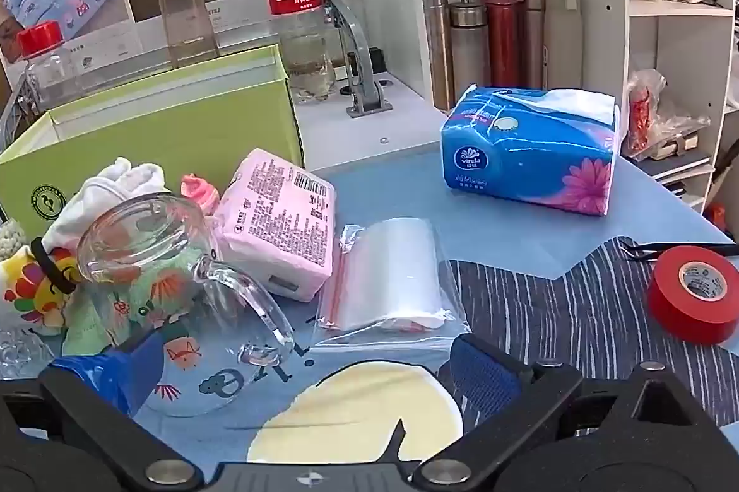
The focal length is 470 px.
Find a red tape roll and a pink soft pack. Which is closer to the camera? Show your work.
Red tape roll: pixel (697, 291), depth ≈ 21.2 cm
Pink soft pack: pixel (277, 225), depth ≈ 28.4 cm
Depths: 21.2 < 28.4
Answer: red tape roll
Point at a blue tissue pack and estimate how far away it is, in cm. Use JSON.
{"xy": [530, 149], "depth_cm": 30.0}
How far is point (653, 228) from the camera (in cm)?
27.4
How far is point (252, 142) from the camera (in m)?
0.356
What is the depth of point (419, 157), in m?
0.407
